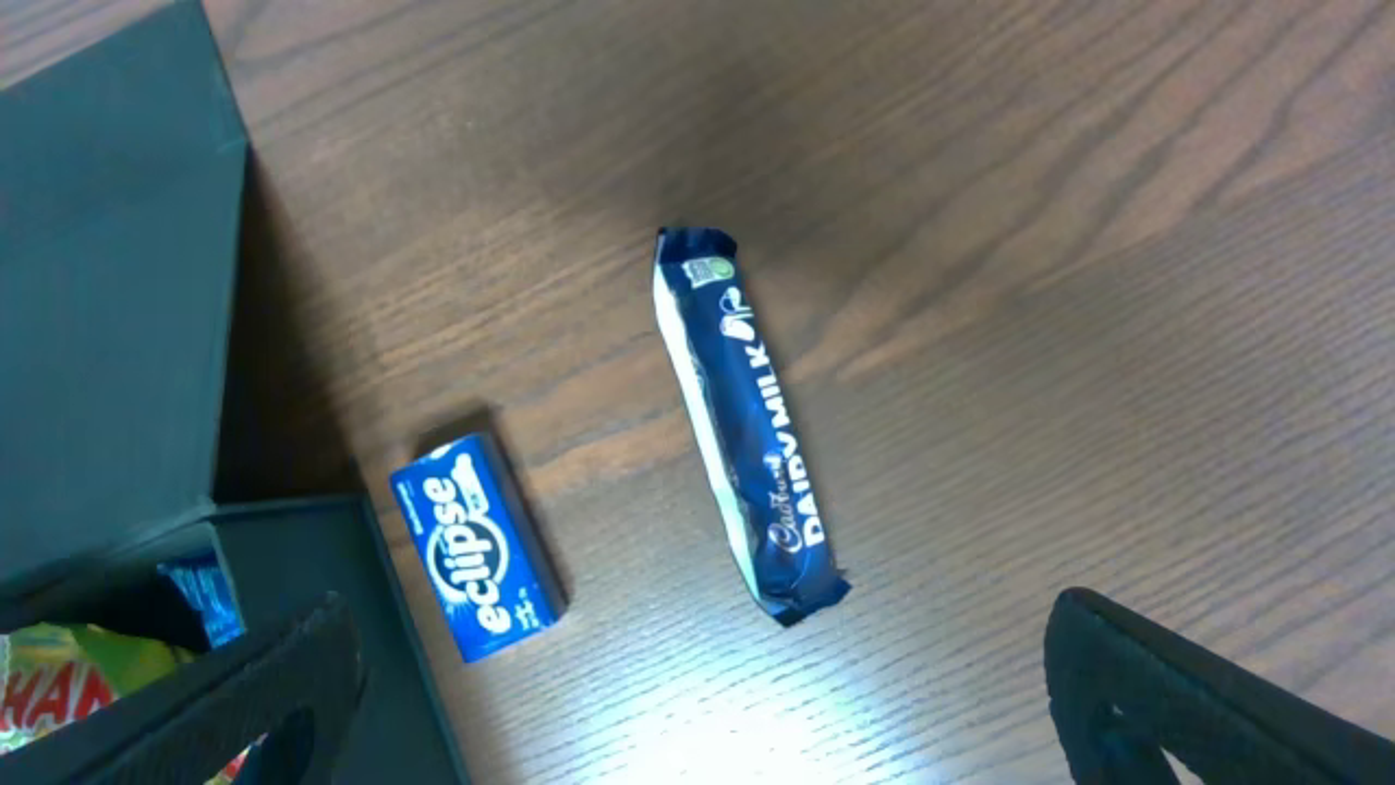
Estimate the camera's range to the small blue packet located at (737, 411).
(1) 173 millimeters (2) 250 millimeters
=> 2
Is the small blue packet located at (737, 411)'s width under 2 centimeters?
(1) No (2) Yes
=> 1
